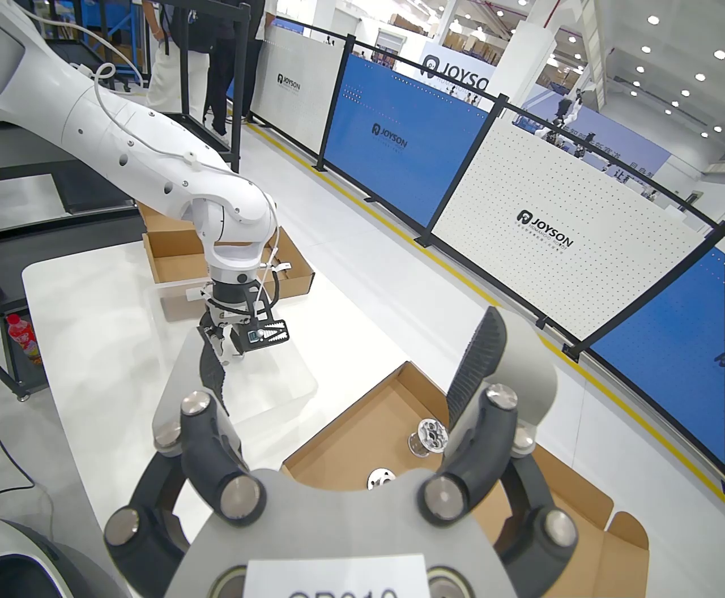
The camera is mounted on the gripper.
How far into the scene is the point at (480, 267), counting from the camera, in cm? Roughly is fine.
197cm.

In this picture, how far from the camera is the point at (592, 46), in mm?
2750mm.

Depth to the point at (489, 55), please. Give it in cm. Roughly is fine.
343cm.

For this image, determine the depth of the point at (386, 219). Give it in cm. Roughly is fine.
240cm.

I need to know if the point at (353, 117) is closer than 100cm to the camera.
No.

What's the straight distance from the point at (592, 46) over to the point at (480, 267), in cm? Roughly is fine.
349cm.

